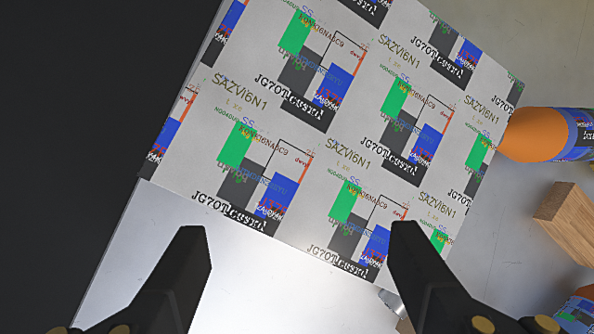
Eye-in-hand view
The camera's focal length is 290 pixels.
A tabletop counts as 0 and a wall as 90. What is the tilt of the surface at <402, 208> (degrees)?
0 deg

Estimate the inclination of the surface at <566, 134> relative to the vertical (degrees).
86 deg

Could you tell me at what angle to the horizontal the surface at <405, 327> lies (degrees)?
90 deg

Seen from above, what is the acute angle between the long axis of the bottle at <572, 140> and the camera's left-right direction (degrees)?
1 deg

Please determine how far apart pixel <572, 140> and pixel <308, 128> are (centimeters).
28.4 centimeters

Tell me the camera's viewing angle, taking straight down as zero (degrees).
14 deg

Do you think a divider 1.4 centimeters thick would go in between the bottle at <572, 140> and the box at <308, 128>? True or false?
true

